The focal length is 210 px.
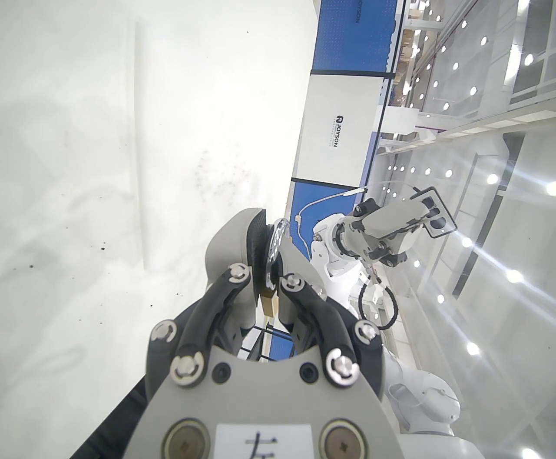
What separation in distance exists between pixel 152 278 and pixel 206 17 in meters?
0.260

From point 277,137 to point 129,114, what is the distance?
357 mm

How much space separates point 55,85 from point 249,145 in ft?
0.846

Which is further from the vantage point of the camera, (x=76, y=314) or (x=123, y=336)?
(x=123, y=336)

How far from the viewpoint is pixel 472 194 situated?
5.776m

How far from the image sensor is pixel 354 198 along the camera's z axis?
300.6cm

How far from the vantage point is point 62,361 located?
0.140 metres

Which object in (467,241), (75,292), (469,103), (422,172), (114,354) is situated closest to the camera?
(75,292)

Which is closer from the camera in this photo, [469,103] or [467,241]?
[469,103]

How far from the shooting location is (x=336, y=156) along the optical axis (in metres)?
2.992

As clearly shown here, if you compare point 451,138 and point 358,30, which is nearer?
point 358,30

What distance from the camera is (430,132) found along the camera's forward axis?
6745mm

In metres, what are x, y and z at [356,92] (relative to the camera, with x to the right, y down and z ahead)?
(1.135, -1.803, 2.647)

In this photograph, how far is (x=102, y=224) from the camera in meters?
0.148

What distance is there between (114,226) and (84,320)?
0.076 metres

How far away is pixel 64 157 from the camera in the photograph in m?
0.114

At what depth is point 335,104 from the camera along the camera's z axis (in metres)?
2.779

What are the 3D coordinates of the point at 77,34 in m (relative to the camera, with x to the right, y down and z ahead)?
(-0.107, -0.108, 0.100)

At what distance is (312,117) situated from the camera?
9.697ft

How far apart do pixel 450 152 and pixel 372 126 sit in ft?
20.097

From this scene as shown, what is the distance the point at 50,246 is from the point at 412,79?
31.506ft

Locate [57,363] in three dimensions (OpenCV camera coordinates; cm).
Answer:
(-15.5, 9.7, 13.7)

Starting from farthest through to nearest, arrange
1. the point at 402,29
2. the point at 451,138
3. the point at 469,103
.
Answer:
the point at 451,138
the point at 469,103
the point at 402,29
